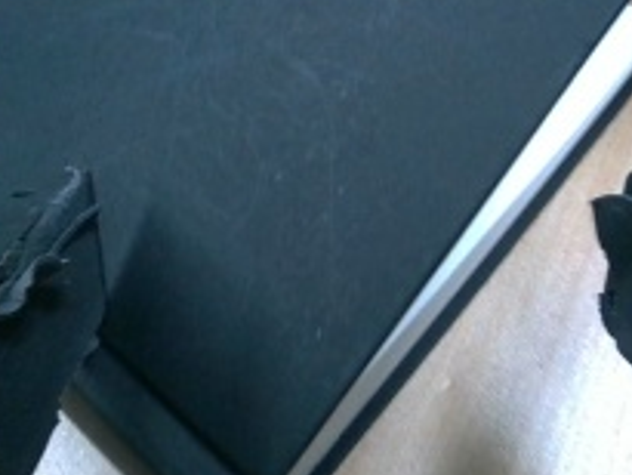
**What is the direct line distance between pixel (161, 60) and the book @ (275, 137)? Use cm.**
roughly 2.6 centimeters

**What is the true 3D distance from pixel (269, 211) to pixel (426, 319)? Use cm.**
It's about 5.2 centimeters.

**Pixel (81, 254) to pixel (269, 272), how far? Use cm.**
About 2.7 centimeters apart.

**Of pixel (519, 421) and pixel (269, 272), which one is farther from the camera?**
Pixel (519, 421) is the more distant one.

